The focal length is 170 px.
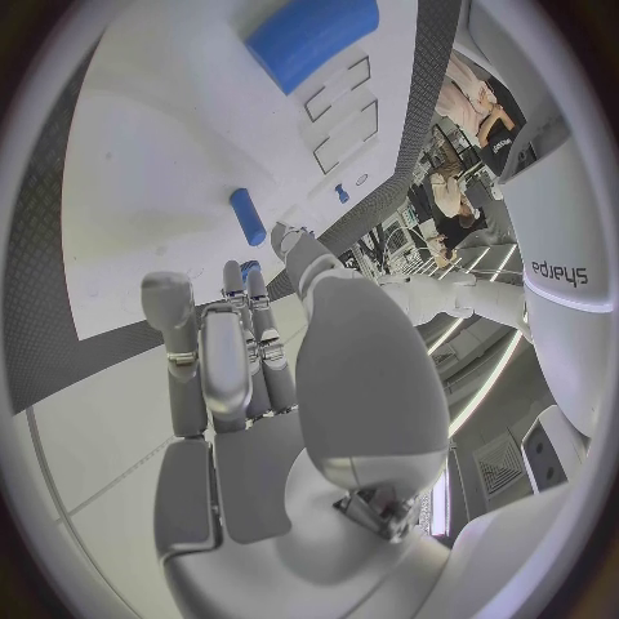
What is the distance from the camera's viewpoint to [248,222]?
0.127 m

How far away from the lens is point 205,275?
8.12 inches

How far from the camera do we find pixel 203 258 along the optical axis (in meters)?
0.176

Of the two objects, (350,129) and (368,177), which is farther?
(368,177)

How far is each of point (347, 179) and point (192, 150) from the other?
207 millimetres

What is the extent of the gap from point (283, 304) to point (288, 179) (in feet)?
3.712

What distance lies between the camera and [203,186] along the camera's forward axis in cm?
10.5

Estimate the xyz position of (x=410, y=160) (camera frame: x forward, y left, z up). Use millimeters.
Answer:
(273, -225, 251)

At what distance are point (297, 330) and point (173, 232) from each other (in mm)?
1179

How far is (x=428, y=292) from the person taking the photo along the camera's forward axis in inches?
14.25

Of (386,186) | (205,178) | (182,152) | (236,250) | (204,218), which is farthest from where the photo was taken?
(386,186)

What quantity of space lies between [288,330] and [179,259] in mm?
1115

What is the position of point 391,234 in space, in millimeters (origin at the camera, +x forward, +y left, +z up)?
(2313, -1310, 900)

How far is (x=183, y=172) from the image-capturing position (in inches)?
3.34

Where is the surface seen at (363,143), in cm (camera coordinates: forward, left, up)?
(16.4, -7.0, 15.8)

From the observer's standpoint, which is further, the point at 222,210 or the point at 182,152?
the point at 222,210

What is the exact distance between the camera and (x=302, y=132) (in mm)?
115

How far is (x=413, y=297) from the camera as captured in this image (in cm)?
35.6

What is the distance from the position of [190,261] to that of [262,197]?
0.095 metres

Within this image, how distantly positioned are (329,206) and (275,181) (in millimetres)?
139

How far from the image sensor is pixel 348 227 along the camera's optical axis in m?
0.449

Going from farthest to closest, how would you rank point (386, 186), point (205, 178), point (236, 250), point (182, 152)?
1. point (386, 186)
2. point (236, 250)
3. point (205, 178)
4. point (182, 152)

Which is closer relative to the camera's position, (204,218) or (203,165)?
(203,165)
